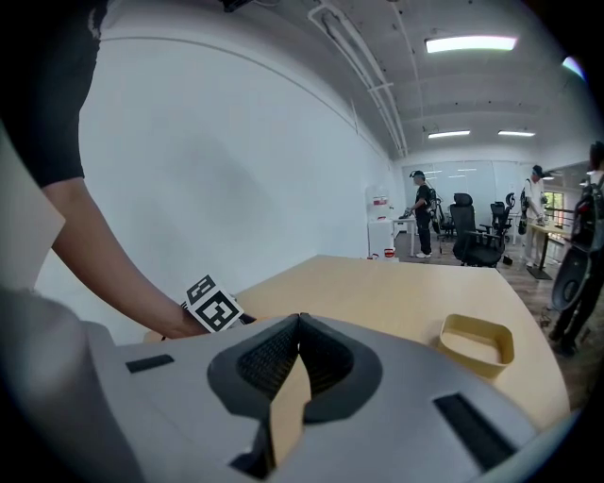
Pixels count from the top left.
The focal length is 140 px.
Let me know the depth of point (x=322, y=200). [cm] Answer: Approximately 100.5 cm.
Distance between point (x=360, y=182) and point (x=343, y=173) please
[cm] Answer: Approximately 46.8 cm.
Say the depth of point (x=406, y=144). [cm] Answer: Approximately 274.4 cm.
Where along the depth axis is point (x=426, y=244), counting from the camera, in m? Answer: Approximately 2.155 m.
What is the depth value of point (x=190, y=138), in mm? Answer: Approximately 382 mm.
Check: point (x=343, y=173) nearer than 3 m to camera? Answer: Yes.
